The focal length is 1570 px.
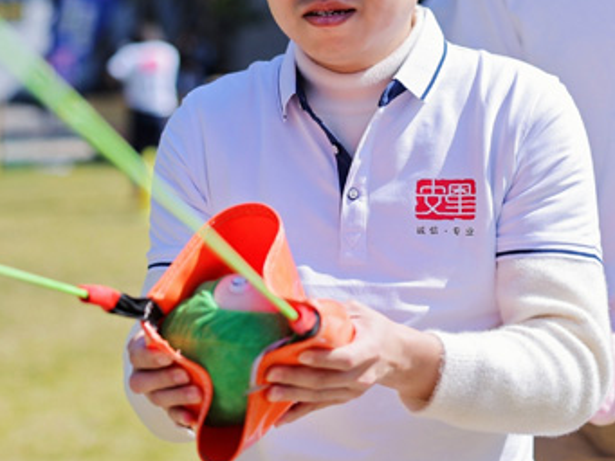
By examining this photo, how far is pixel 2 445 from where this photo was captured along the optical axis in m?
6.81

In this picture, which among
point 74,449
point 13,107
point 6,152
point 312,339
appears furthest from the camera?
point 13,107

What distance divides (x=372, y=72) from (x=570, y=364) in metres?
0.56

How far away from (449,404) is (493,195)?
1.32 ft

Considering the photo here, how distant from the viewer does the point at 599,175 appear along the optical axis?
3.01m

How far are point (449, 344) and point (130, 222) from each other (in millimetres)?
12479

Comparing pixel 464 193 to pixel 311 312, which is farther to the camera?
pixel 464 193

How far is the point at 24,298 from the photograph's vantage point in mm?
10751

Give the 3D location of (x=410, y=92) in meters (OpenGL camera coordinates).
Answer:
(0.16, 0.21, -2.43)

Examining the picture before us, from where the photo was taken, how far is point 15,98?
27232mm

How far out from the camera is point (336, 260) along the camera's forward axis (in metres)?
2.37

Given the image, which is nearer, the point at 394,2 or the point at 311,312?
the point at 311,312

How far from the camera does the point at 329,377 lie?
196 cm

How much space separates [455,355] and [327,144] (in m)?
0.47

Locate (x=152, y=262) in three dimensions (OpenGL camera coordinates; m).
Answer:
(-0.24, -0.05, -2.44)

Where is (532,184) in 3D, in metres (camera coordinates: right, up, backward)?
(0.34, 0.07, -2.39)

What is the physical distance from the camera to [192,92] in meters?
2.70

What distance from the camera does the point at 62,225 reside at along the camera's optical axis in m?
14.3

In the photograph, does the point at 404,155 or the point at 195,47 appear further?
the point at 195,47

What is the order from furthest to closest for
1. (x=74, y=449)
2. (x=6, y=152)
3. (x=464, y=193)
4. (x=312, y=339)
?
1. (x=6, y=152)
2. (x=74, y=449)
3. (x=464, y=193)
4. (x=312, y=339)

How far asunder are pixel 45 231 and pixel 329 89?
1167 centimetres

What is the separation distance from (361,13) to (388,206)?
0.30 meters

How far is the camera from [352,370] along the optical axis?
1967mm
